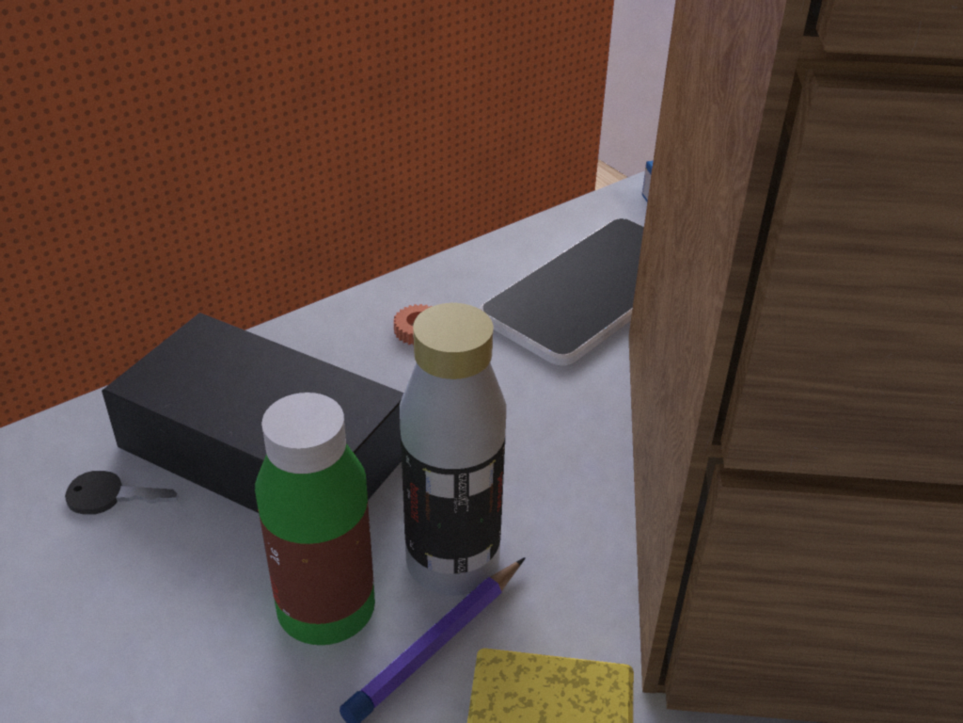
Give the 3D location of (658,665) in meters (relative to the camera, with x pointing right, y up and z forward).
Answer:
(0.070, -0.120, 0.416)

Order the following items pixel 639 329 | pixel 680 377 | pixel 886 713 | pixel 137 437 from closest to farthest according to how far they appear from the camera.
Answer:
1. pixel 680 377
2. pixel 886 713
3. pixel 137 437
4. pixel 639 329

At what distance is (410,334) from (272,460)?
21.4 cm

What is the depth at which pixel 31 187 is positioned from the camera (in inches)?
33.89

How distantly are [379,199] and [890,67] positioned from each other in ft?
2.239

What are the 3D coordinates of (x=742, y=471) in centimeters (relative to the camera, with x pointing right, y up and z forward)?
(8.4, -3.5, 33.9)

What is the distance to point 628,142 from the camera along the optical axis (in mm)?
2297

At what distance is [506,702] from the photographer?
0.380 metres

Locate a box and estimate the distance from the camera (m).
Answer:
(226, 399), 0.500 m

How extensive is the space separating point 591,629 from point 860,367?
20.1 cm

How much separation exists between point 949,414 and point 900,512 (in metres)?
0.043

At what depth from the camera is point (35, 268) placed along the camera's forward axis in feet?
2.956

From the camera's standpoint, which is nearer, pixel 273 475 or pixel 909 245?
pixel 909 245

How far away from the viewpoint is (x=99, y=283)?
94.7 cm

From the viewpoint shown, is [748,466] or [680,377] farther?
[680,377]

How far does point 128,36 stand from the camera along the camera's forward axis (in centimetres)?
84.3

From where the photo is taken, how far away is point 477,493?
0.426 m

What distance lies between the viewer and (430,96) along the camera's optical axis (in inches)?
41.95

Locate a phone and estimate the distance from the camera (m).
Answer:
(573,296), 0.622 m
